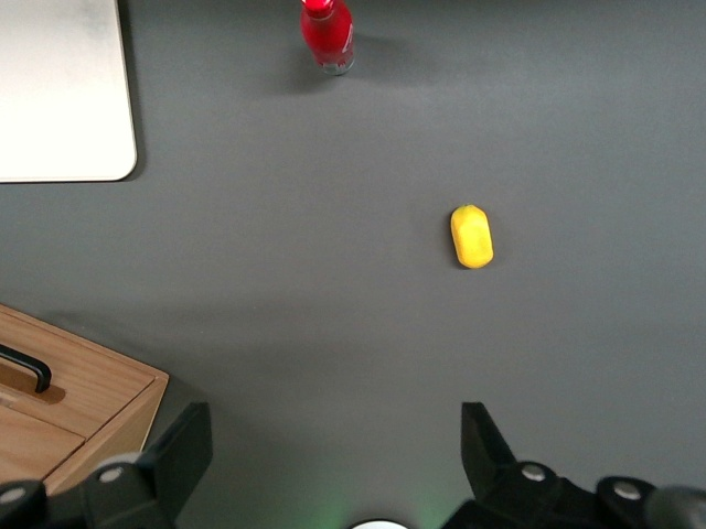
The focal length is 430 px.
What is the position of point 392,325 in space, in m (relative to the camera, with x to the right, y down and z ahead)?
(0.048, 0.085, 0.597)

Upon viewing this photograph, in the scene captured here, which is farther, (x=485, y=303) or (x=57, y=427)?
(x=485, y=303)

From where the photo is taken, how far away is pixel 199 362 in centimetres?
61.2

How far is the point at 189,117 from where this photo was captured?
0.539 meters

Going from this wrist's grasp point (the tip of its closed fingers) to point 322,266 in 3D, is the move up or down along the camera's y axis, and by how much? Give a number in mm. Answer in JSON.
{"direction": "up", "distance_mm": 52}

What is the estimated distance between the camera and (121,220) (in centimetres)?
57.0

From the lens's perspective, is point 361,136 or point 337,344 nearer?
point 361,136

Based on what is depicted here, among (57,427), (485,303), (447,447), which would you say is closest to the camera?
(57,427)

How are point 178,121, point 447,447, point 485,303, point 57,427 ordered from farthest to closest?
point 447,447, point 485,303, point 178,121, point 57,427

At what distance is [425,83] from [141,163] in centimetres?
37.9

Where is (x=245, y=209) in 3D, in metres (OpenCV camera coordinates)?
(-0.149, -0.073, 0.564)

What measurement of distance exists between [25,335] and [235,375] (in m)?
0.281

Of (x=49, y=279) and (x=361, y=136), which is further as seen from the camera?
(x=49, y=279)

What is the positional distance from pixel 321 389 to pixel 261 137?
36.1 cm

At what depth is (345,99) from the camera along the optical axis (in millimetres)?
533

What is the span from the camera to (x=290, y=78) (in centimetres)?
52.8

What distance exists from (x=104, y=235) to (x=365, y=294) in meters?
0.365

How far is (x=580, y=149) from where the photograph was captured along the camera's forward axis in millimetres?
542

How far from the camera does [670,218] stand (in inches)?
22.07

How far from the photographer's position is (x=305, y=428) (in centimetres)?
63.4

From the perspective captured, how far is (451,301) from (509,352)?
0.114m

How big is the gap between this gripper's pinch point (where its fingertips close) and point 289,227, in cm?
43.4

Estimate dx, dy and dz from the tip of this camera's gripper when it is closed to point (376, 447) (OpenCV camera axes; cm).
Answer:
(3.8, 22.3, 48.4)

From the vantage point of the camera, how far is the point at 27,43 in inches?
20.59

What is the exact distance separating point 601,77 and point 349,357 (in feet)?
1.609

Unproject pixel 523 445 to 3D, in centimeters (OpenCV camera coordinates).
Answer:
(24.9, 27.3, 63.6)

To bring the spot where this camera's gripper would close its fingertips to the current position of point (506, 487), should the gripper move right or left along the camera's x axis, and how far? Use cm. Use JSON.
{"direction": "right", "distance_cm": 4.2}
